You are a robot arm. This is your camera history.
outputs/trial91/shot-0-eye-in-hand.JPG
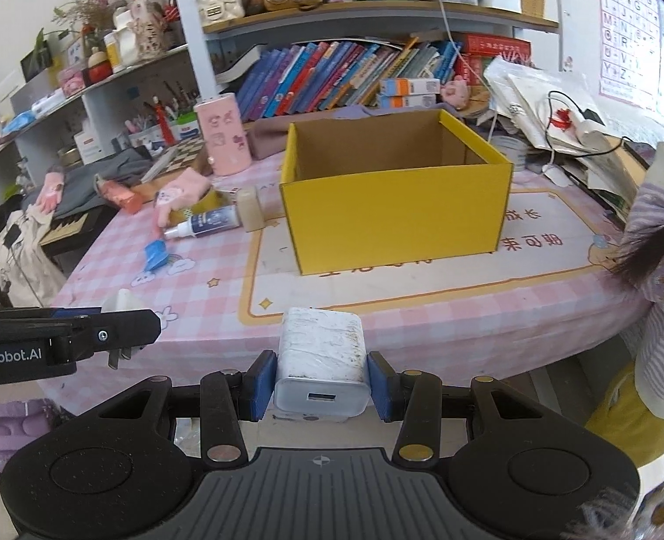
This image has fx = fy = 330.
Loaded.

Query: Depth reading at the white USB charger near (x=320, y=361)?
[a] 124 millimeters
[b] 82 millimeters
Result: a
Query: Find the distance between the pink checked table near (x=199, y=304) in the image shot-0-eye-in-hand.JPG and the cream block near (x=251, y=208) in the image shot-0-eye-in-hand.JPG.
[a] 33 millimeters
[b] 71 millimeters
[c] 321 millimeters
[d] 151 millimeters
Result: d
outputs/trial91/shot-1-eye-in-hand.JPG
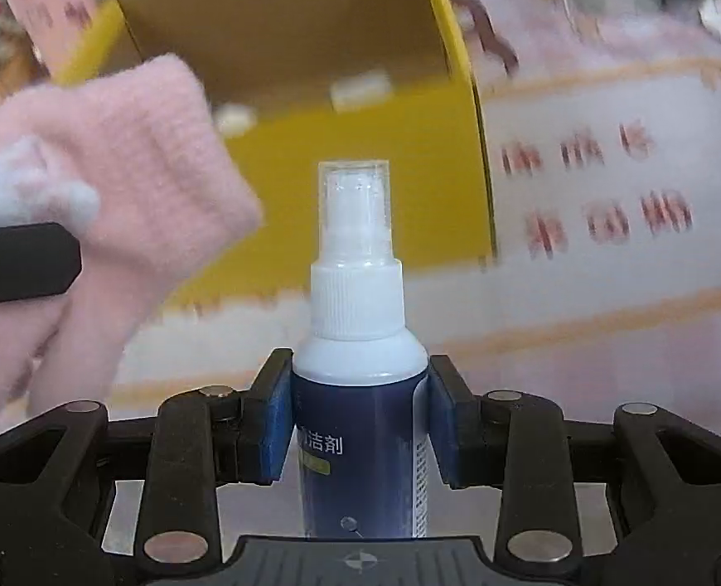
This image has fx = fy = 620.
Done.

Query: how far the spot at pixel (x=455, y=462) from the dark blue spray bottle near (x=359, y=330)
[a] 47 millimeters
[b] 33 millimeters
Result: b
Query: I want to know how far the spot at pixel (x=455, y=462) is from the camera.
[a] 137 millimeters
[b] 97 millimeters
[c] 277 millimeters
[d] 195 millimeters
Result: b
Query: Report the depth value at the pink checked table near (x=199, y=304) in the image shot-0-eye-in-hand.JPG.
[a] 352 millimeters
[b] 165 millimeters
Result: a
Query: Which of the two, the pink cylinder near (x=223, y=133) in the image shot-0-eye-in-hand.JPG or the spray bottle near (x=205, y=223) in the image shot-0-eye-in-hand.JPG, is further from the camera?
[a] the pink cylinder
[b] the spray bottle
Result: a
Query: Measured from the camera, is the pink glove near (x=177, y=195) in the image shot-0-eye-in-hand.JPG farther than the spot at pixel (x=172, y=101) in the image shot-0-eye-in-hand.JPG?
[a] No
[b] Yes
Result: a
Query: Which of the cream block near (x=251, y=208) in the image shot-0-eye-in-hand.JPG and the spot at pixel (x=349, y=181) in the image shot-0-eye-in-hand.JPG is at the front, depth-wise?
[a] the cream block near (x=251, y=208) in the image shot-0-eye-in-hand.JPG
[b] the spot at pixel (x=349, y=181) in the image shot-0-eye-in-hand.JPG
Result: b
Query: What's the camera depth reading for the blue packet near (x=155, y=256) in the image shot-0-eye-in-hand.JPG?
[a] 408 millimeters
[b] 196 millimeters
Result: a
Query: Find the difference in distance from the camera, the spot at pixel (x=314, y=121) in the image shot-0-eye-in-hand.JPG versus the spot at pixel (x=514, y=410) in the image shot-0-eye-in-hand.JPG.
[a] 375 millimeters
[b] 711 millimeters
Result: a
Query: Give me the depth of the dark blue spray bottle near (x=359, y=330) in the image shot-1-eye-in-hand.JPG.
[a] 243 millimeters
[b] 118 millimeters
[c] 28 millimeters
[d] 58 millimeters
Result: b
